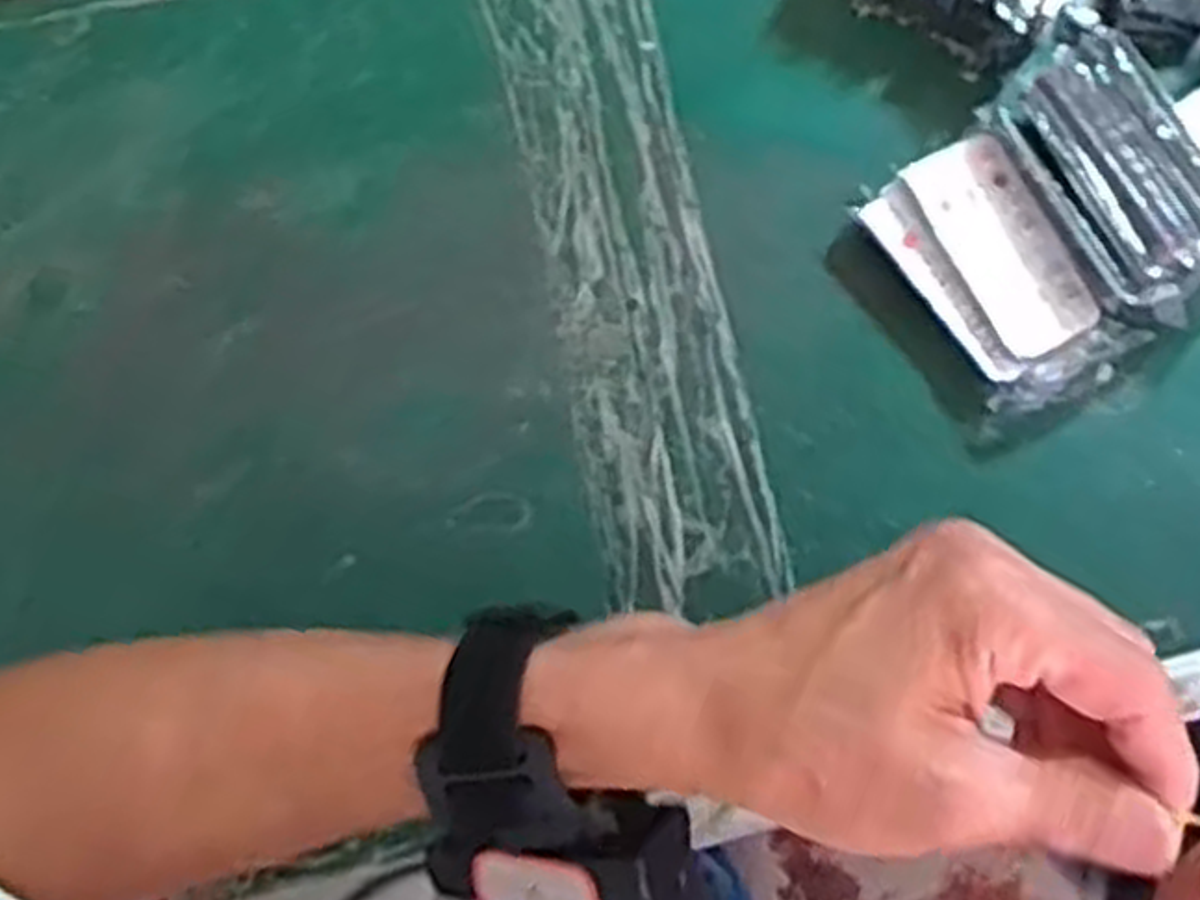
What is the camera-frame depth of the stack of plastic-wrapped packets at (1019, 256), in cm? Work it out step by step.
Opposite edges: (911, 162), (1081, 380)
Actual span parallel to the image plane ≈ 10.3 cm
Apparent span = √((1081 − 911)² + (380 − 162)²) = 276 px
Focal length ≈ 1370 px
Distance = focal length × actual span / apparent span = 1370 × 10.3 / 276 = 51.1 cm
